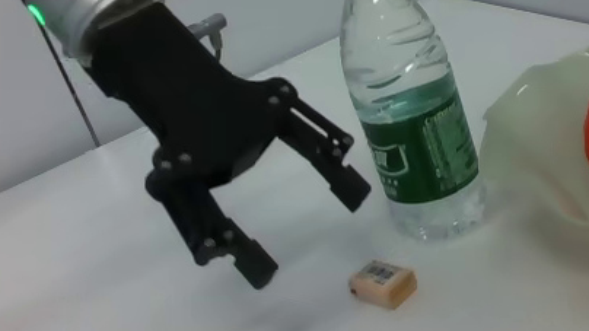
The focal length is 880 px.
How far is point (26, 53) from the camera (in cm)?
85.6
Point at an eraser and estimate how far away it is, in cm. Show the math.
Location: (382, 283)
Opposite edges: (351, 277), (413, 292)
Apparent span = sqrt((413 - 351)^2 + (292 - 277)^2) = 64 px
Physical span ≈ 3.5 cm
Depth = focal length * physical span / apparent span = 880 * 3.5 / 64 = 48.1 cm
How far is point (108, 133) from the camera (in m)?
0.900
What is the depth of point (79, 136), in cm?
89.1
